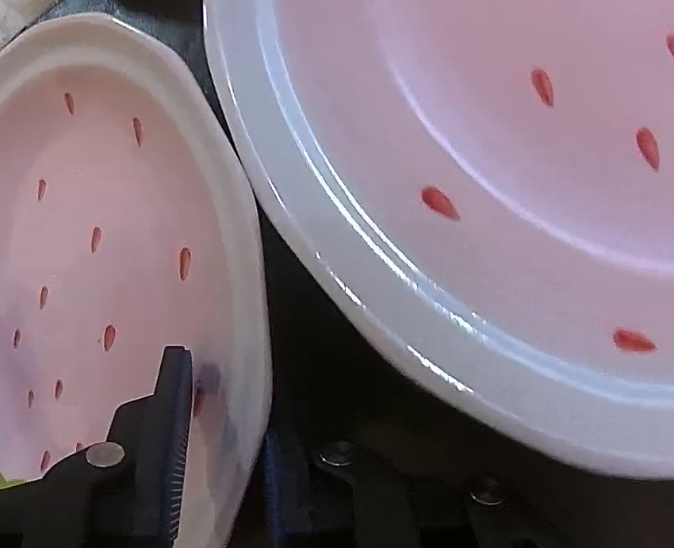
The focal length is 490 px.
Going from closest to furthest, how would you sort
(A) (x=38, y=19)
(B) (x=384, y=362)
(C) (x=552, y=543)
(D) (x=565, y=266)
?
(C) (x=552, y=543) < (D) (x=565, y=266) < (B) (x=384, y=362) < (A) (x=38, y=19)

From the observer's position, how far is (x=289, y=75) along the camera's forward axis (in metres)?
0.100

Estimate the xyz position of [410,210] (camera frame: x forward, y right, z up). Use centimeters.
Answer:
(9.5, 1.5, 1.2)

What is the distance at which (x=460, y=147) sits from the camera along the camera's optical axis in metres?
0.101

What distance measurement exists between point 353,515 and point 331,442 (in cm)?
1.8

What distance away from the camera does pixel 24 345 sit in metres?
0.167

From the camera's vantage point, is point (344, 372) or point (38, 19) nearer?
point (344, 372)

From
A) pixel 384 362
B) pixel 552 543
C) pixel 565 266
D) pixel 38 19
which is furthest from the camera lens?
pixel 38 19

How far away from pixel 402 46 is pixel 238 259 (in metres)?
0.063

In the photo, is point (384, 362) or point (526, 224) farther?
point (384, 362)

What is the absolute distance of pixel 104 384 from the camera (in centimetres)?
14.6

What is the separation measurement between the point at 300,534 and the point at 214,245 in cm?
7.5

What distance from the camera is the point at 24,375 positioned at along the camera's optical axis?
16.6 cm

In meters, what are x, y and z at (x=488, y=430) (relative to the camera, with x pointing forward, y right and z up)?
(0.106, 0.036, -0.036)

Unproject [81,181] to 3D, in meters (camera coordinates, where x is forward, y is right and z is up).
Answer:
(0.150, -0.087, 0.032)

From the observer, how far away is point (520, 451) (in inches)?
4.05

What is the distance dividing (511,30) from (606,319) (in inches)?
2.56

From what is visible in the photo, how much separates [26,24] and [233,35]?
16.0 centimetres

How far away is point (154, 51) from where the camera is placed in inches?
4.30

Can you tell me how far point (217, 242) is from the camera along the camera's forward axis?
0.390 ft

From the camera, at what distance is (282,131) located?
9.7 centimetres

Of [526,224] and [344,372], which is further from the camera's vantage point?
[344,372]

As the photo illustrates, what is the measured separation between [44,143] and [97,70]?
4.8cm
